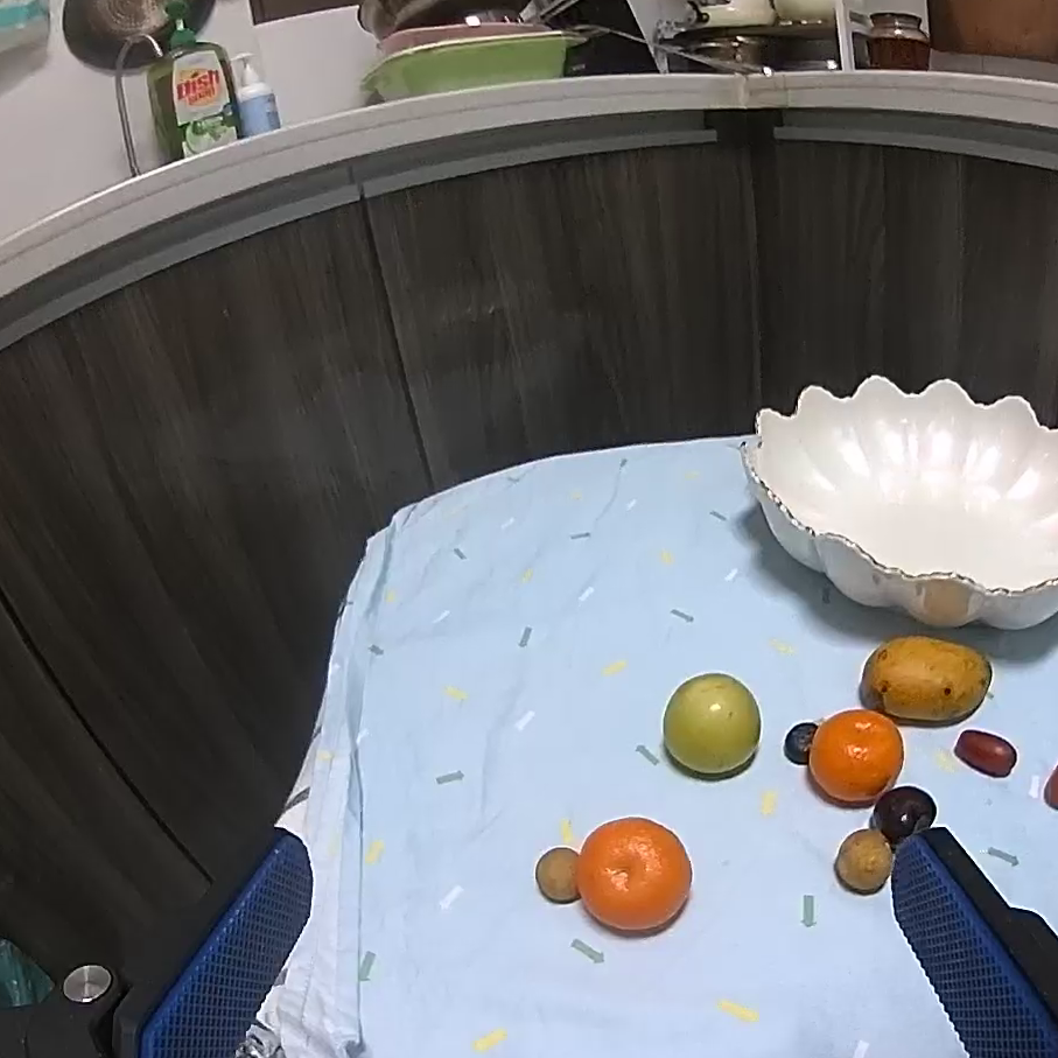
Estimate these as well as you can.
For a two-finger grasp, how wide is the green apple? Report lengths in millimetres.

That'd be about 46mm.

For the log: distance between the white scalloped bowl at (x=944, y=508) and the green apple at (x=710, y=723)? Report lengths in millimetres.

Around 305mm.

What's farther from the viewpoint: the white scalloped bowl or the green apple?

My answer is the white scalloped bowl.

